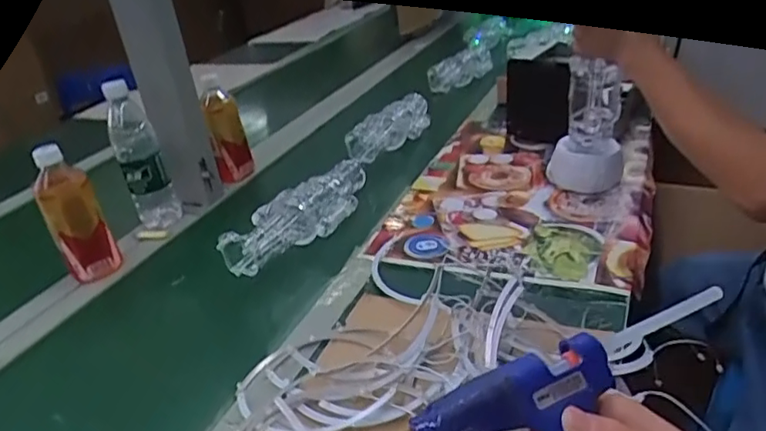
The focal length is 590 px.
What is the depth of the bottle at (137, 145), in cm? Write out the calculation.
Edge pixels: (111, 80), (167, 228)
Physical size ~ 24.2 cm
Size in pixels = sqrt((167 - 111)**2 + (228 - 80)**2) = 158 px
Depth = focal length * physical size / size in pixels = 590 * 24.2 / 158 = 90.4 cm
